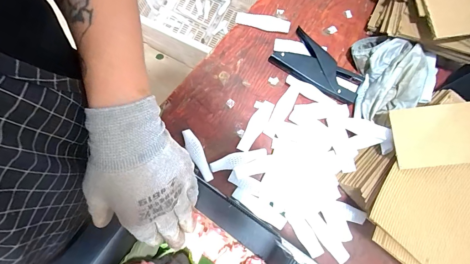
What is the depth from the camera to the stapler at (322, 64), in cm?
46.2
